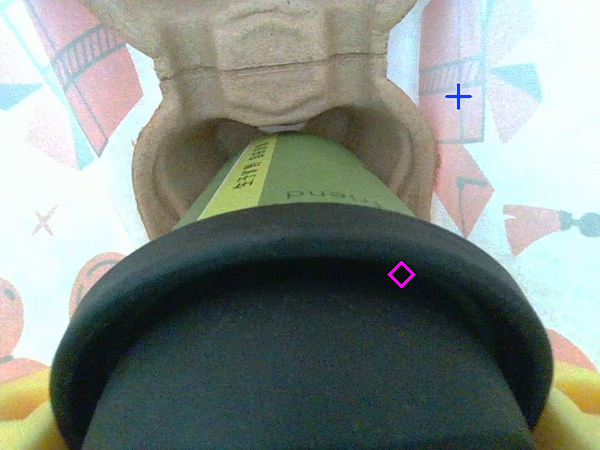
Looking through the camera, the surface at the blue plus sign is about 0.169 metres away.
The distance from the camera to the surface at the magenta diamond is 0.059 metres.
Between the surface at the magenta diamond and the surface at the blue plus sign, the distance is 0.143 metres.
